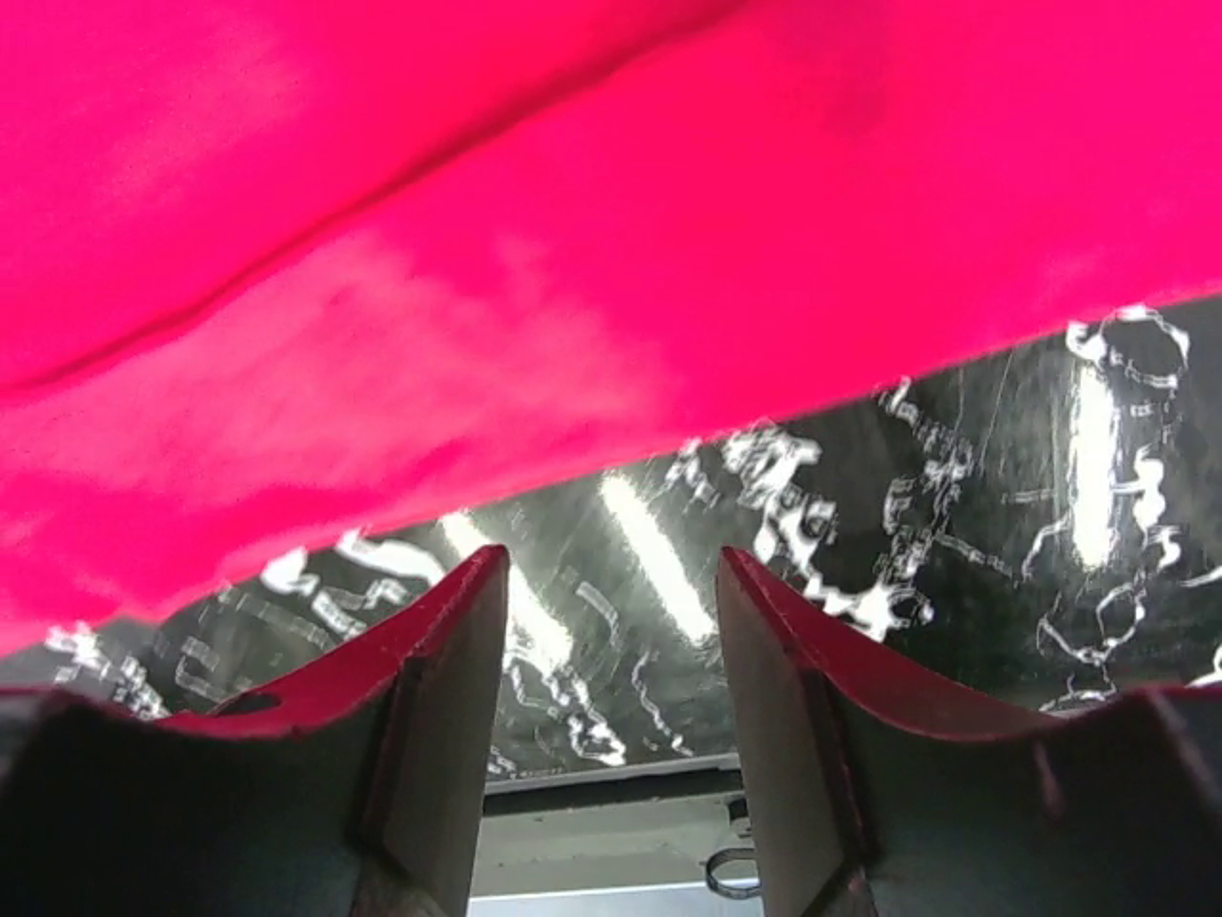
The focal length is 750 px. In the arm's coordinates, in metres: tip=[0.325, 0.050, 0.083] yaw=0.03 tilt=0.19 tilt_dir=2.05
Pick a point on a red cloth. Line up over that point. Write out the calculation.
Red cloth: at (388, 262)
Going straight down, the gripper lands at: (632, 379)
Error right in the image ~ -0.058 m
Error up in the image ~ 0.033 m
Image right, in the arm's axes = (cos(yaw), sin(yaw)) = (cos(0.03), sin(0.03)) = (1.000, 0.030)
Image up, in the arm's axes = (-sin(yaw), cos(yaw)) = (-0.030, 1.000)
Move = error right * image right + error up * image up = -0.058 * (1.000, 0.030) + 0.033 * (-0.030, 1.000) = (-0.059, 0.031) m
Target = tip + move = (0.325, 0.050) + (-0.059, 0.031) = (0.266, 0.081) m
Distance to move = sqrt((-0.059)**2 + 0.031**2) = 0.067 m
Lined up already (within 0.02 m)? 0.067 >= 0.02, so no
